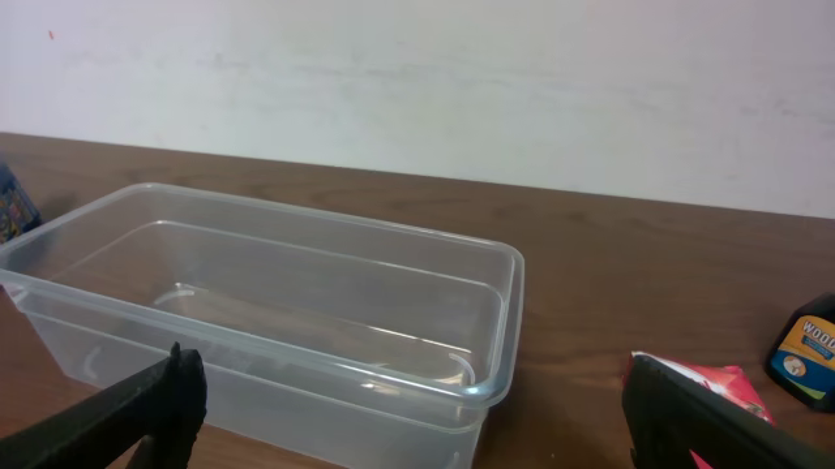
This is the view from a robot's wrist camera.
Does the TCP fall short of the small bottle at x=806, y=352 after 0.09 meters along its heading? (yes/no) yes
How far should you strafe to line up with the small bottle at x=806, y=352? (in m) 0.270 meters to the right
